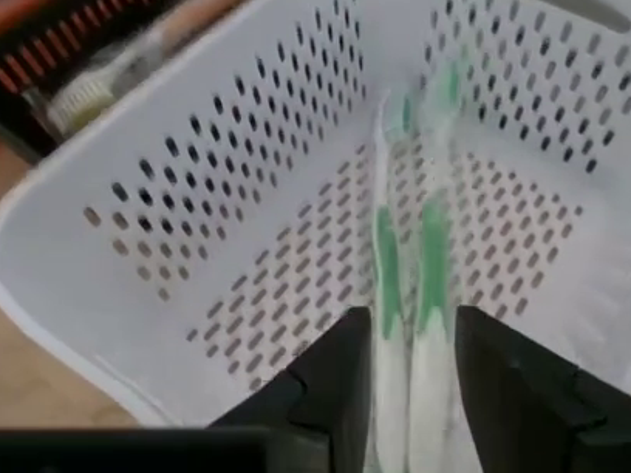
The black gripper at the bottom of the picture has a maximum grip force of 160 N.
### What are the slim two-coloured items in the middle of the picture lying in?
A white perforated plastic basket

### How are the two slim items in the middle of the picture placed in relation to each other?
They lie next to each other, side by side.

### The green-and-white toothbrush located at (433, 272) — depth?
Somewhere near 20.7 cm.

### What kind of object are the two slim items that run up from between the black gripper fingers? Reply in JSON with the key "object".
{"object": "toothbrush"}

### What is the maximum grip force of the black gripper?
160 N

